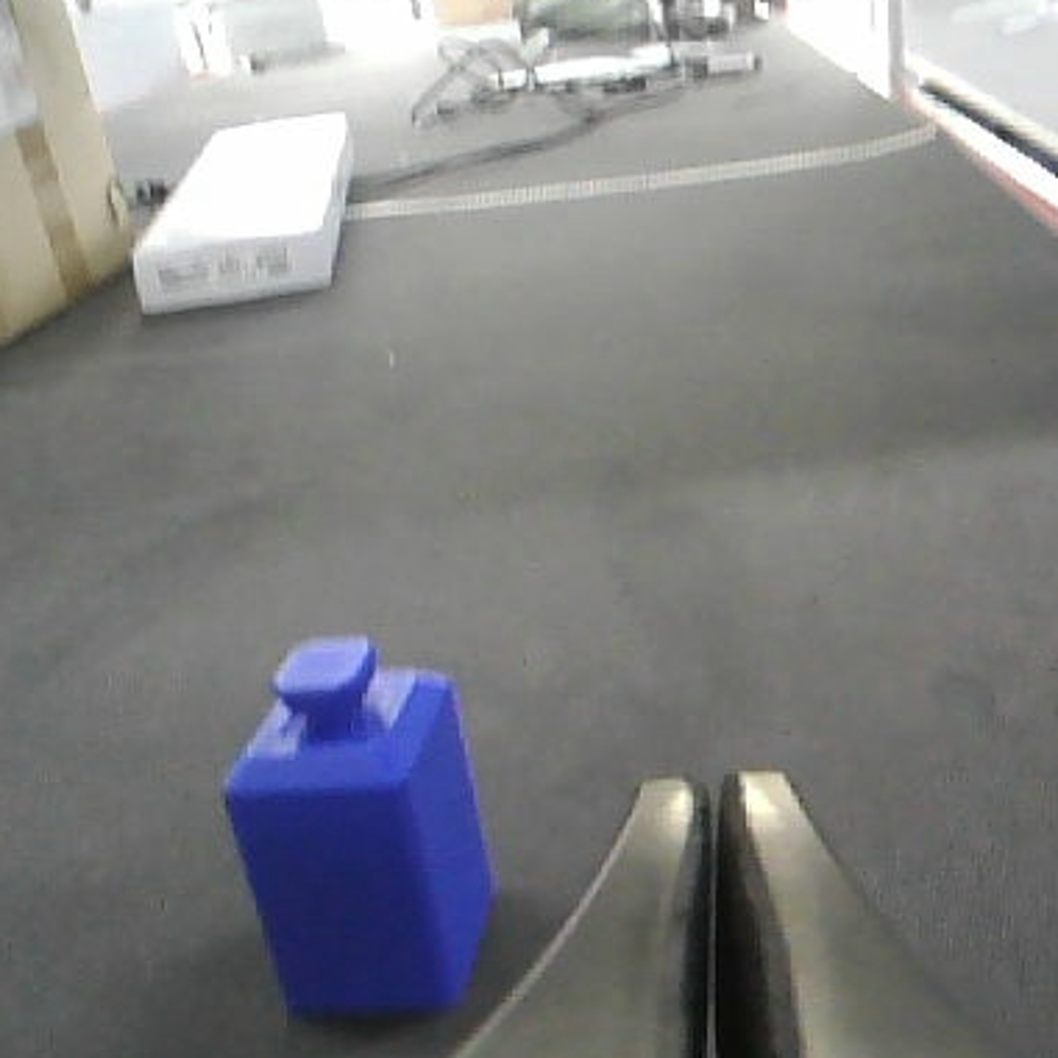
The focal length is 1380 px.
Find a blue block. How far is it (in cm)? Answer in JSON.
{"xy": [352, 806], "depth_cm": 32.3}
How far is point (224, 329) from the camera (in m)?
0.97
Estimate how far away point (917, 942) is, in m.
0.35
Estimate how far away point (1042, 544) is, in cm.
54.1
